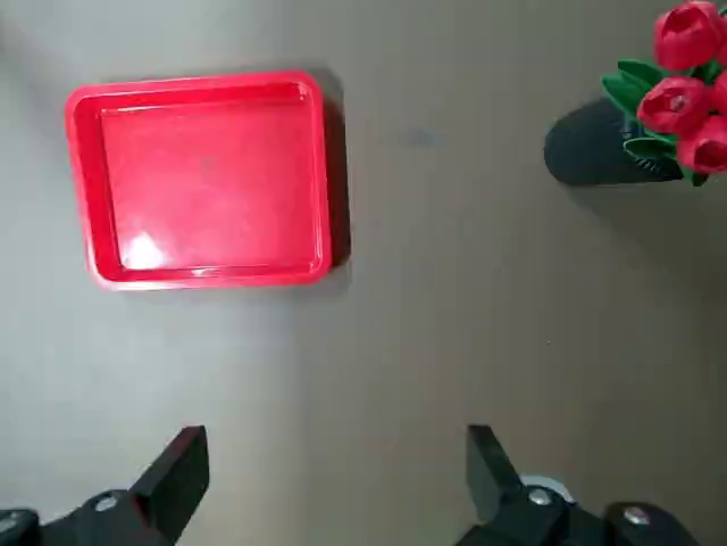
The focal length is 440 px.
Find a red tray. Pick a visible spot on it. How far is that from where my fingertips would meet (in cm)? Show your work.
Where the fingertips would meet: pixel (341, 429), depth ≈ 15.6 cm
Red tray: pixel (200, 171), depth ≈ 58.6 cm
Ahead = object depth − fingertip depth = 58.6 − 15.6 = 43.0 cm
Right of the fingertips ≈ -21.1 cm
Down from the fingertips ≈ -19.3 cm
Straight-line distance = √(ahead² + right² + down²) = √(43.0² + (-21.1)² + (-19.3)²) = 51.6 cm
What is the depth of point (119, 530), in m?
0.084
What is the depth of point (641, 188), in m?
0.559
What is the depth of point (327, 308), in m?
0.609
